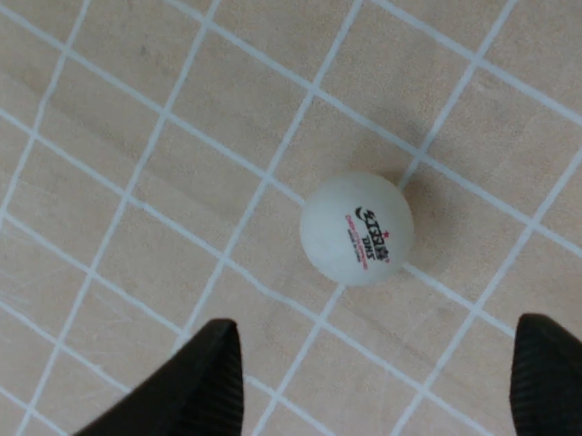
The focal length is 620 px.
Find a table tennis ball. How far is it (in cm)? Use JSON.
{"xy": [356, 219], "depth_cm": 20.0}
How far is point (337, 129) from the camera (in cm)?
23.5
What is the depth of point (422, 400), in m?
0.247
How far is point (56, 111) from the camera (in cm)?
25.8
